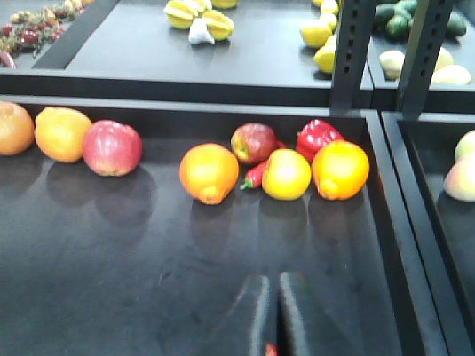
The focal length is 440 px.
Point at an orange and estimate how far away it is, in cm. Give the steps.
Pixel: (209, 166)
Edge pixels: (186, 153), (231, 189)
Size in pixels = √((231 - 186)² + (189 - 153)²) = 58 px
Real size ≈ 9.0 cm
Distance = focal length × real size / size in pixels = 440 × 9.0 / 58 = 68.3 cm
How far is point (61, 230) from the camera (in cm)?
67.2
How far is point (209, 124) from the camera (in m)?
0.830
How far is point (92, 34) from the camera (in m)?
1.198
